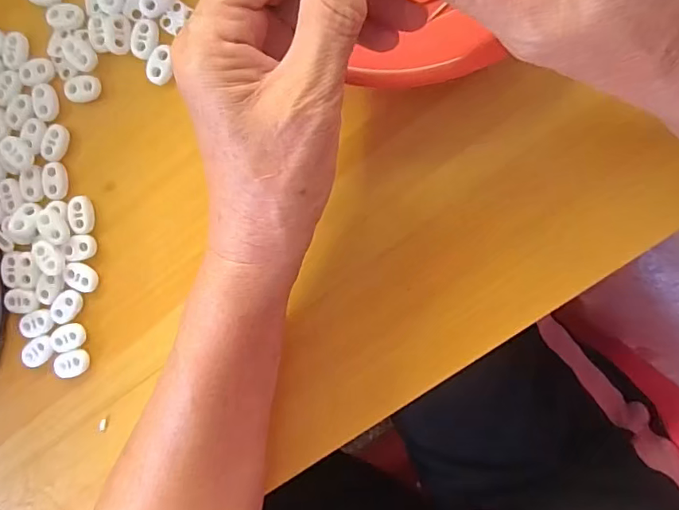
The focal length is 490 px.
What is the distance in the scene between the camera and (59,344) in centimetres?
29.0

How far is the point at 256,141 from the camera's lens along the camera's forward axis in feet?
0.55

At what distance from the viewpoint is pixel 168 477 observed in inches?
8.76

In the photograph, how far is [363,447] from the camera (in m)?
0.54

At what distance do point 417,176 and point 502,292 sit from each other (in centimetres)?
7.4

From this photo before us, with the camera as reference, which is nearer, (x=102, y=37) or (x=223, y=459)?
(x=223, y=459)

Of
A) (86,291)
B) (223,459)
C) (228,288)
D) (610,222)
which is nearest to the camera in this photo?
(228,288)

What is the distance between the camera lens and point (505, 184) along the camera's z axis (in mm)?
260

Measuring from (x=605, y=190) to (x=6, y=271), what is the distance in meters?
0.34

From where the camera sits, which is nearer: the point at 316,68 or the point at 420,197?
the point at 316,68

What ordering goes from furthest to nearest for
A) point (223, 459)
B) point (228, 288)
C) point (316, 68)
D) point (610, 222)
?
1. point (610, 222)
2. point (223, 459)
3. point (228, 288)
4. point (316, 68)

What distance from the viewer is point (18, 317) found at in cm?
29.3

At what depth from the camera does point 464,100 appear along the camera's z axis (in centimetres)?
25.3

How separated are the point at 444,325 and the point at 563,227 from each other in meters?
0.08

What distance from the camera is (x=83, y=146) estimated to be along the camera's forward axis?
10.92 inches

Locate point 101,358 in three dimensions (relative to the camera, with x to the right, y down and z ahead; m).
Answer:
(-0.145, 0.062, 0.294)

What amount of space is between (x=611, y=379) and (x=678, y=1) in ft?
1.06

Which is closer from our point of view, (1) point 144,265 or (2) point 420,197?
(2) point 420,197

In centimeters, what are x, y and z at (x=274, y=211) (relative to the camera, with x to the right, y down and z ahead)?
(-2.4, -1.7, 18.0)

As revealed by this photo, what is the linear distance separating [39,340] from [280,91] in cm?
23.4

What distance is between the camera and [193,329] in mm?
206

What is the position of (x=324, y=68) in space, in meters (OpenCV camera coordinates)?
(-0.005, -0.064, 0.161)

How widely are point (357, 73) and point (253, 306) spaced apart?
4.74 inches
